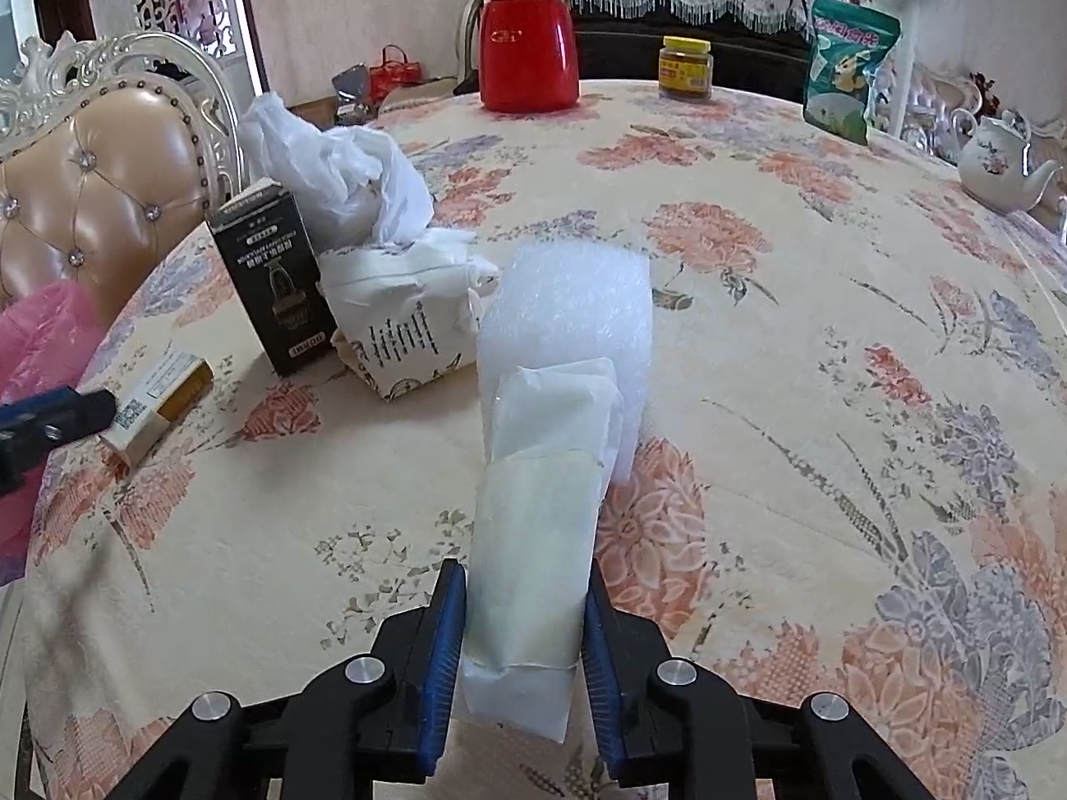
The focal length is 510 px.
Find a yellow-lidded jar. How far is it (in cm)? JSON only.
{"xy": [685, 78], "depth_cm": 59.5}
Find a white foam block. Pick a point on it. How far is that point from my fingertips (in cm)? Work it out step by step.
Where the fingertips would meet: pixel (521, 592), depth ≈ 12.9 cm
White foam block: pixel (571, 301), depth ≈ 14.5 cm
Forward = object depth − fingertip depth = 14.5 − 12.9 = 1.6 cm
Right of the fingertips ≈ 1.5 cm
Down from the fingertips ≈ -8.1 cm
Distance = √(forward² + right² + down²) = √(1.6² + 1.5² + (-8.1)²) = 8.4 cm
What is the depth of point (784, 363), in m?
0.219
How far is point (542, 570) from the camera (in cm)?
10.9
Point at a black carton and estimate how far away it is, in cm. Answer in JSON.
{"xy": [260, 237], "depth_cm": 18.2}
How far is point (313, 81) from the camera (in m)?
2.942
